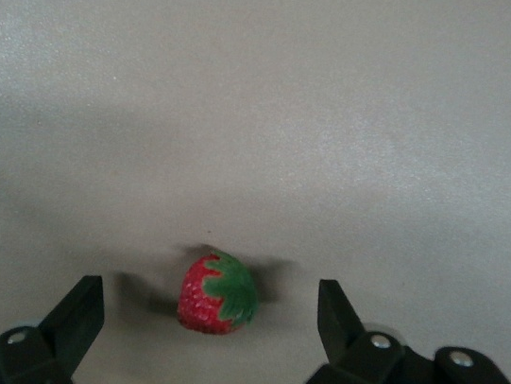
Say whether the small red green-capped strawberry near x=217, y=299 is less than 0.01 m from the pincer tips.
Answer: No.
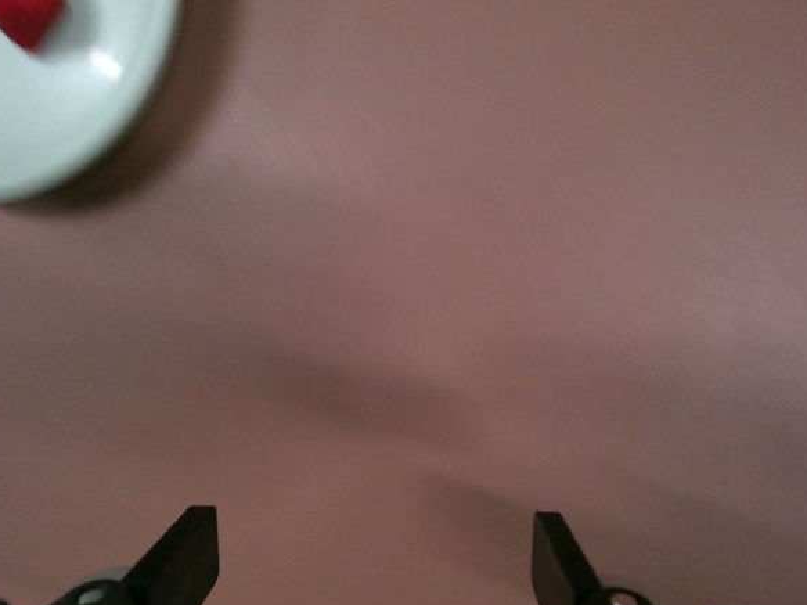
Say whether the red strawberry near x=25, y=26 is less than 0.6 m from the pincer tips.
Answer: Yes.
